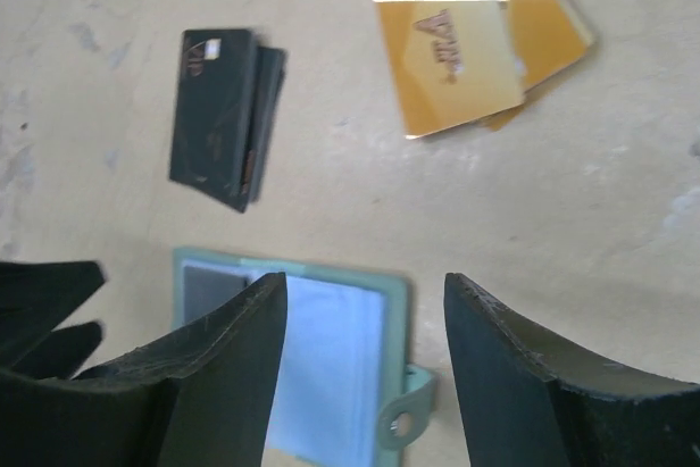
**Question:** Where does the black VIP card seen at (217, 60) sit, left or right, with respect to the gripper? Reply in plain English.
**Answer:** Measured against the claw, the black VIP card seen at (217, 60) lies left.

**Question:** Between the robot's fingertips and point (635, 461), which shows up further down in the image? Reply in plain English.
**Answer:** Point (635, 461) is further down in the image.

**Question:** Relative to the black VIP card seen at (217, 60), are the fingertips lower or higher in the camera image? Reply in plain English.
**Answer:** In the camera image, the fingertips appear lower than the black VIP card seen at (217, 60).

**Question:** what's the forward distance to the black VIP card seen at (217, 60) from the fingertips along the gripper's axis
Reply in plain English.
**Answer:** Depth-wise, along the approach, the black VIP card seen at (217, 60) lies in front of the fingers by 0.167 metres.

